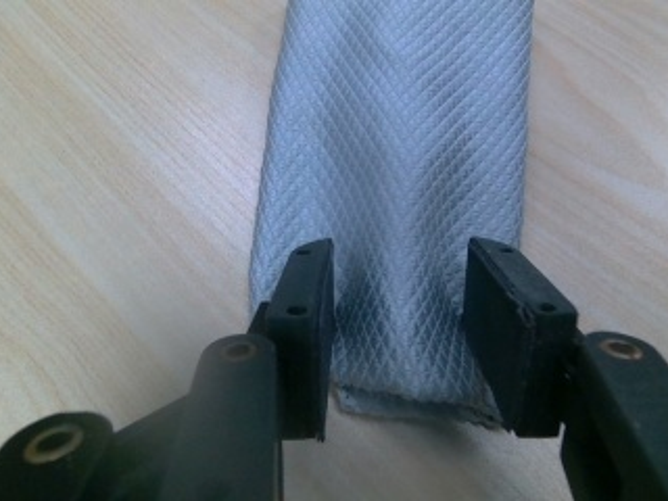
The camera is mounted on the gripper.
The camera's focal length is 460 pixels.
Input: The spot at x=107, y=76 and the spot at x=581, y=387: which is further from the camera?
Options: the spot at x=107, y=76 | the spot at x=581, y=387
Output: the spot at x=107, y=76
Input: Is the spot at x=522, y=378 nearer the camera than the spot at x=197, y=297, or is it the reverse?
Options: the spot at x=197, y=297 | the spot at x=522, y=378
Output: the spot at x=522, y=378
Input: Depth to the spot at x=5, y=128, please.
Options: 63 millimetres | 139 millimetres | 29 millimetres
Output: 139 millimetres
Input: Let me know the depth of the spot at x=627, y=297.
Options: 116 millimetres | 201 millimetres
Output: 116 millimetres
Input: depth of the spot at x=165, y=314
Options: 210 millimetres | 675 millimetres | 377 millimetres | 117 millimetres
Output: 117 millimetres
